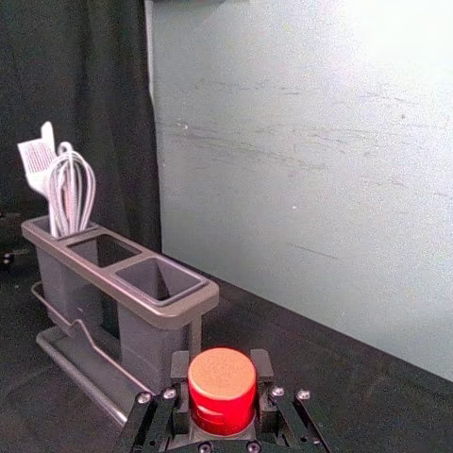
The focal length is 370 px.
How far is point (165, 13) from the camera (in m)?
0.89
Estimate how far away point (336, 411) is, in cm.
37.5
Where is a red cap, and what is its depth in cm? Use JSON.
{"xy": [223, 389], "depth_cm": 12.7}
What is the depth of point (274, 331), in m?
0.49
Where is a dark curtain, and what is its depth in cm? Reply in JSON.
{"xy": [36, 76], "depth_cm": 86.1}
